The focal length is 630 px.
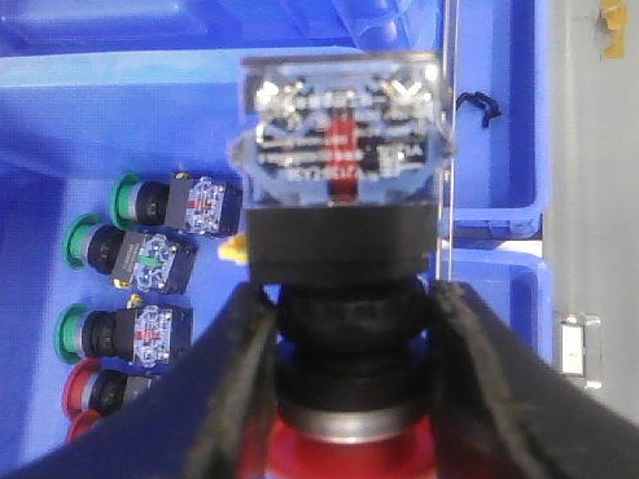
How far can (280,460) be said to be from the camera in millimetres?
112

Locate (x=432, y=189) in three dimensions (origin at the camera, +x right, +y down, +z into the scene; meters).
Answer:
(0.019, -0.008, 0.104)

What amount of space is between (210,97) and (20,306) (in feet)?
0.85

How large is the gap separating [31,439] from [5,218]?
153 millimetres

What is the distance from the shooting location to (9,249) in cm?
46.8

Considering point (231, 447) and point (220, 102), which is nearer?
point (231, 447)

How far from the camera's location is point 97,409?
39.2 centimetres

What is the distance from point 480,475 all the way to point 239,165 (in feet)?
0.19

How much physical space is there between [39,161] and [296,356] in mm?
361

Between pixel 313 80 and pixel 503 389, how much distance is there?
2.07 inches

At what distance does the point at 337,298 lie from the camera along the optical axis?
105mm

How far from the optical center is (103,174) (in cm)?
43.9

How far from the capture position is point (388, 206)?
0.334 feet

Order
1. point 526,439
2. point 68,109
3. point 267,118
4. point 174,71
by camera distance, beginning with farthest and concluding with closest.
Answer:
point 68,109, point 174,71, point 267,118, point 526,439

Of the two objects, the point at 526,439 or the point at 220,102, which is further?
the point at 220,102

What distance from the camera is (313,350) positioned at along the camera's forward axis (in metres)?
0.11

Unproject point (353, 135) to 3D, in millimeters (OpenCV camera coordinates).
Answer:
(5, -16, 98)

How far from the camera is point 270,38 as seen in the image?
342 millimetres

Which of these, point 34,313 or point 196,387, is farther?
point 34,313

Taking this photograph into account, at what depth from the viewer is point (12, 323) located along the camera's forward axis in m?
0.46

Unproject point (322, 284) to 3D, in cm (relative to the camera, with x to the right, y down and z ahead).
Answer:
(0.0, 0.7, 10.4)

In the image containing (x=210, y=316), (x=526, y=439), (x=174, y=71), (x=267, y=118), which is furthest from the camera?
(x=210, y=316)

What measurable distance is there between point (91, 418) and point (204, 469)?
346mm
